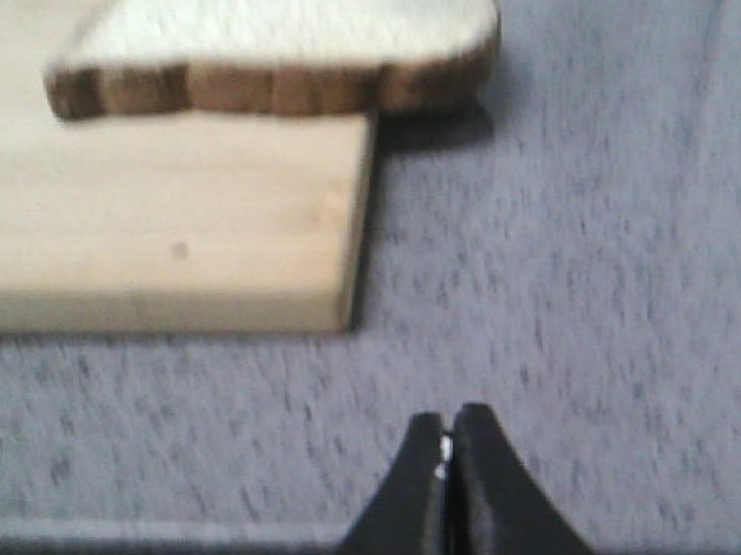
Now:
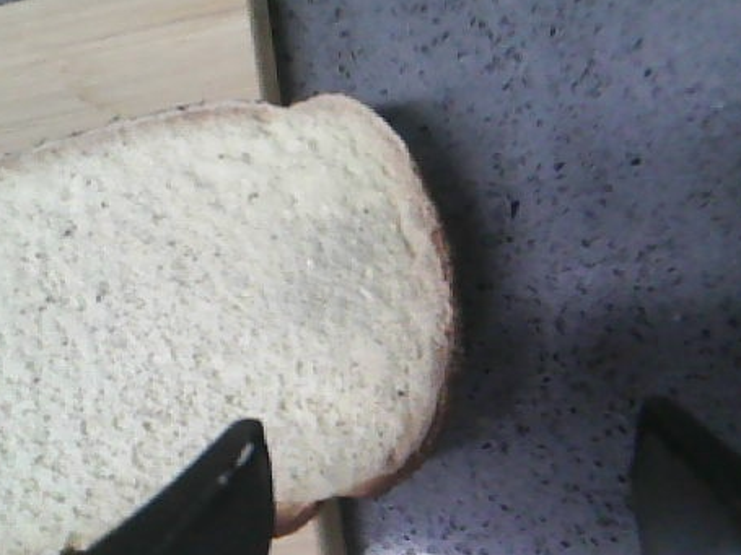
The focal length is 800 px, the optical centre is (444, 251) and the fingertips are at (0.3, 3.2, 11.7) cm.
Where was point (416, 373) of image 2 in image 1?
[465, 30]
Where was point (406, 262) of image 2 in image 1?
[469, 4]
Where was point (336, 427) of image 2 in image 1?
[404, 40]
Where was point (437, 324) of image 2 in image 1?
[485, 20]
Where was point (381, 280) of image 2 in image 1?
[452, 6]
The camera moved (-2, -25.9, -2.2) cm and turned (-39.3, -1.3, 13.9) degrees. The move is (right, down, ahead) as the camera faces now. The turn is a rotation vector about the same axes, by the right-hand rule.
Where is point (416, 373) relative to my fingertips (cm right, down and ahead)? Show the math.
Match in image 1: (465, 30)
Lens distortion: small
With the camera's turn undone = (465, 30) rotated by (39.3, 1.3, -13.9) degrees = (315, -872)
Disparity in y = -872 − 373 = -1245 px
Pixels from centre = -872 − 251 = -1123 px
Depth = (focal length × move down − pixels from centre × move ahead) ÷ disparity = (800 × (-25.9) − (-1123) × (-2.2)) ÷ (-1245) = (-20720 − 2470.6) ÷ (-1245) = -23190.6 ÷ (-1245) = 18.6 cm
Right of the camera = (x − centre x) × depth ÷ focal length = (416 − 444) × 18.6 ÷ 800 = -0.7 cm
Down from the camera = (y − centre y) × depth ÷ focal length = (373 − 251) × 18.6 ÷ 800 = 2.8 cm
Offset = (right, down, depth) − fingertips = (-0.7, 2.8, 18.6) − (0.3, 3.2, 11.7) = (-1.0, -0.4, 6.9) cm
Would the fingertips close on that exact spot? no
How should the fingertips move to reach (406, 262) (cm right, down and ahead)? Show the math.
Match in image 1: (469, 4)
Lens distortion: small
With the camera's turn undone = (469, 4) rotated by (39.3, 1.3, -13.9) degrees = (307, -947)
Disparity in y = -947 − 262 = -1209 px
Pixels from centre = -947 − 251 = -1198 px
Depth = (focal length × move down − pixels from centre × move ahead) ÷ disparity = (800 × (-25.9) − (-1198) × (-2.2)) ÷ (-1209) = (-20720 − 2635.6) ÷ (-1209) = -23355.6 ÷ (-1209) = 19.3 cm
Right of the camera = (x − centre x) × depth ÷ focal length = (406 − 444) × 19.3 ÷ 800 = -0.9 cm
Down from the camera = (y − centre y) × depth ÷ focal length = (262 − 251) × 19.3 ÷ 800 = 0.3 cm
Offset = (right, down, depth) − fingertips = (-0.9, 0.3, 19.3) − (0.3, 3.2, 11.7) = (-1.2, -2.9, 7.6) cm
Would the fingertips close on that exact spot? no
